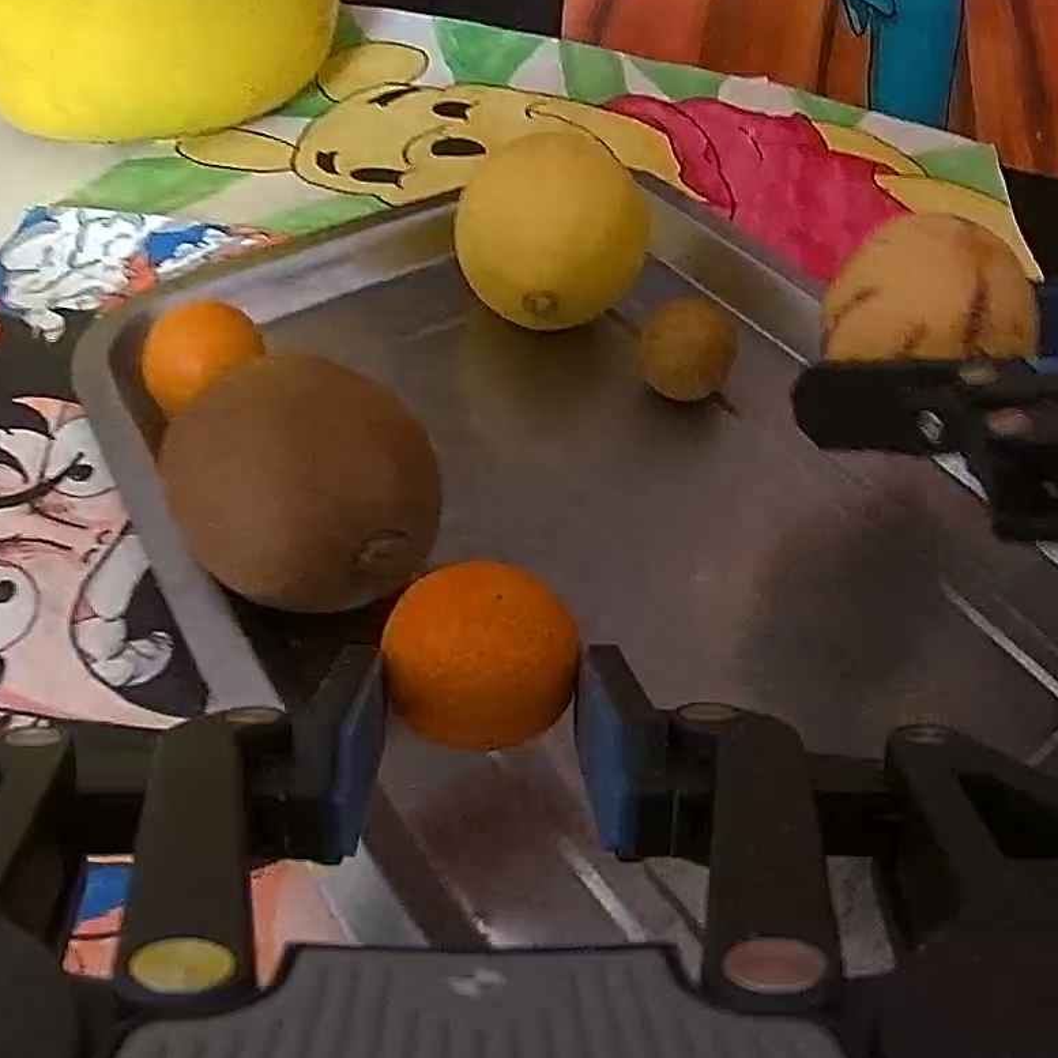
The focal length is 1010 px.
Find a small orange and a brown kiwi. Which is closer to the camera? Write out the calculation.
Small orange: at (481, 647), depth ~ 14.9 cm
Brown kiwi: at (300, 474), depth ~ 19.1 cm
Compare the depths: 14.9 < 19.1
Answer: small orange
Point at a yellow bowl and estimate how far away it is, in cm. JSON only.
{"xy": [200, 31], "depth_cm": 36.2}
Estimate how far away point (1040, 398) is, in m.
0.144
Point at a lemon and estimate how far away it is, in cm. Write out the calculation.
Position in the image: (549, 222)
Edges: (480, 300), (619, 162)
Apparent size = sqrt((619 - 480)**2 + (300 - 162)**2) = 196 px
Real size ~ 5.6 cm
Depth = focal length * real size / apparent size = 1010 * 5.6 / 196 = 28.9 cm
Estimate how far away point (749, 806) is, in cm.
8.2
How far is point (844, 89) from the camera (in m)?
0.703
